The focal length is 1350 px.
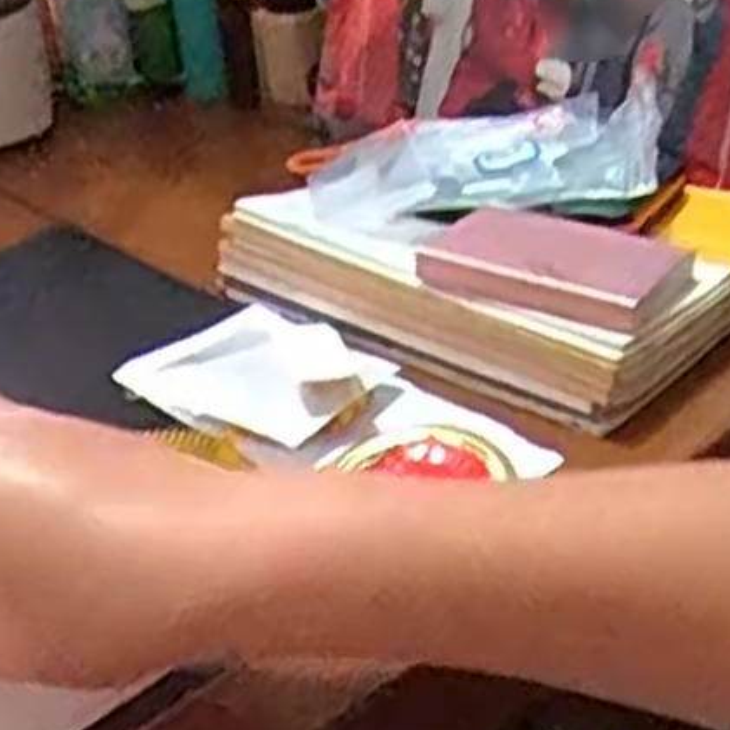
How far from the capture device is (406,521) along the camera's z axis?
340 mm

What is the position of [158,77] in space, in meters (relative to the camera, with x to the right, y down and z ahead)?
(-0.124, -0.175, 0.835)

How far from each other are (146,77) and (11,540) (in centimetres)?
53.8

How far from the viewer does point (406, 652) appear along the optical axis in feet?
1.135

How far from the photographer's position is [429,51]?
683 mm

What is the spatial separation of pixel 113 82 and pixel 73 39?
0.110ft

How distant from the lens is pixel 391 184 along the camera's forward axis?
587 mm

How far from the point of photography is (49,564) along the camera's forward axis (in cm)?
34.6

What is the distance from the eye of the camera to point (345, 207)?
1.917 feet

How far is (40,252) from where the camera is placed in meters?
0.664

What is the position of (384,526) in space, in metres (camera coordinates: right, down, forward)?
(0.005, 0.041, 0.340)

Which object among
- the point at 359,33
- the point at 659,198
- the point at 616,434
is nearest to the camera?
the point at 616,434

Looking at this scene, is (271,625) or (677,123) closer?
(271,625)

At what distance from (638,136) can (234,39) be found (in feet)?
1.047

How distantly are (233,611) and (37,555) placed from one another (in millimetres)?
51

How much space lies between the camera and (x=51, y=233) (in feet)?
2.227

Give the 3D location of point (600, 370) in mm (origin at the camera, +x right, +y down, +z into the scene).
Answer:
(84, 2, 476)

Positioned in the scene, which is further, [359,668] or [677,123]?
[677,123]

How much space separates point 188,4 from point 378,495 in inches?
20.93

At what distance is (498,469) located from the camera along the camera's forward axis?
1.456ft

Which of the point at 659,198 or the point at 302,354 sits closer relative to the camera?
the point at 302,354

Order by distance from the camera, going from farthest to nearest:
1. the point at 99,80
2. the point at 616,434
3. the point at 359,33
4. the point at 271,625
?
the point at 99,80 > the point at 359,33 > the point at 616,434 > the point at 271,625

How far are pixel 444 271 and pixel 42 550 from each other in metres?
0.219
